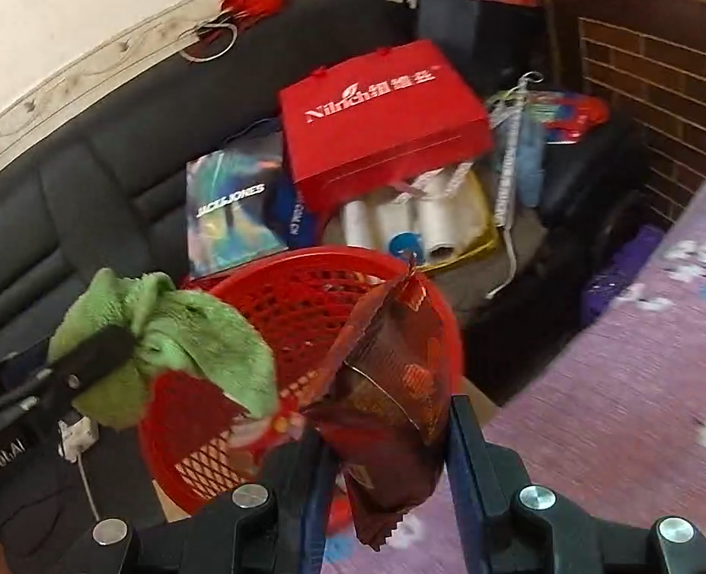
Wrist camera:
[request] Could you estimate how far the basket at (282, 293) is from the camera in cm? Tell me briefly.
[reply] Somewhere near 35.4 cm.
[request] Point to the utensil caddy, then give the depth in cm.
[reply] I'd need a view that shows the utensil caddy, and this one doesn't.
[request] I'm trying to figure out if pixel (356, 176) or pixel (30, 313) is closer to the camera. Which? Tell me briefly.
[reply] pixel (356, 176)
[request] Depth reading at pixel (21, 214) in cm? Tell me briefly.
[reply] Around 87.1 cm.
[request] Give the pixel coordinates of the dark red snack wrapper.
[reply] (396, 392)
